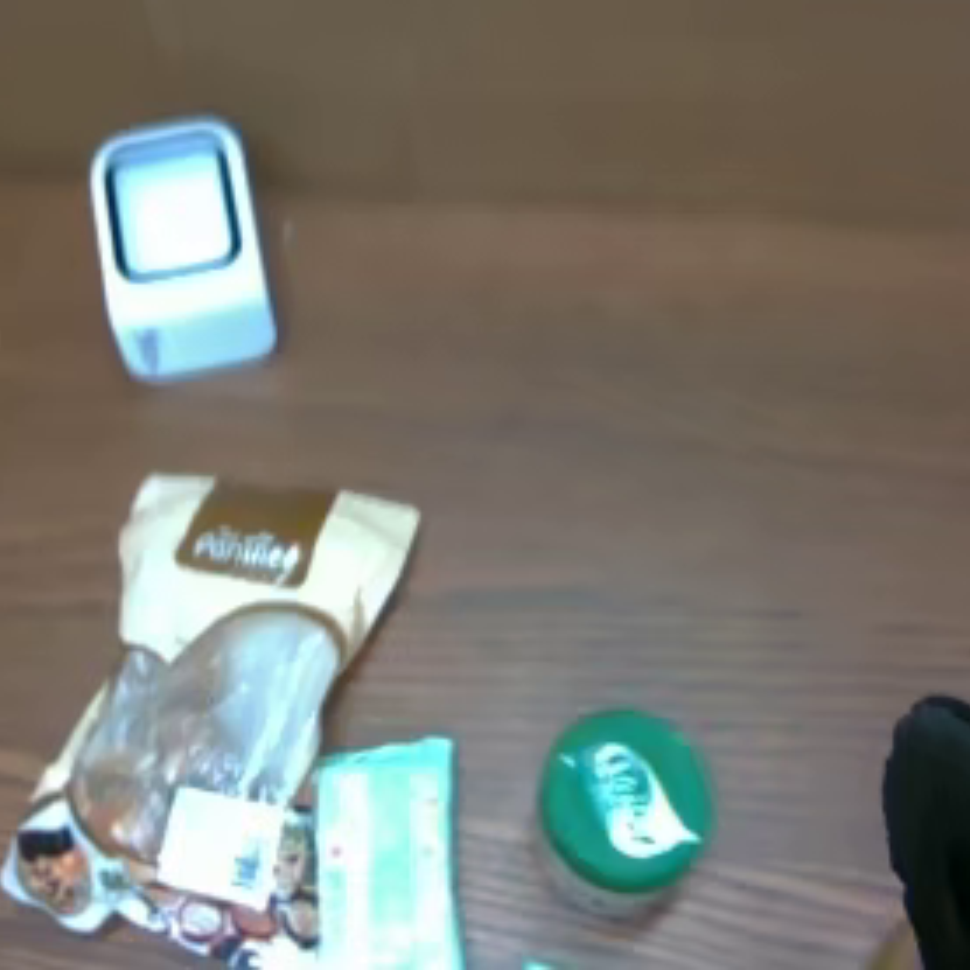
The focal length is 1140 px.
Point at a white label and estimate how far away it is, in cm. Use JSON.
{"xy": [218, 852], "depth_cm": 48.3}
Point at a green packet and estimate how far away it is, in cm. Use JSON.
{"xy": [379, 789], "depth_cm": 50.5}
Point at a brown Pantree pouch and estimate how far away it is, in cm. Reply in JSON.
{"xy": [257, 565], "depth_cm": 56.3}
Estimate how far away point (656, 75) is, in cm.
61.9
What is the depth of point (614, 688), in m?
0.543
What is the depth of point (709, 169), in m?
0.672
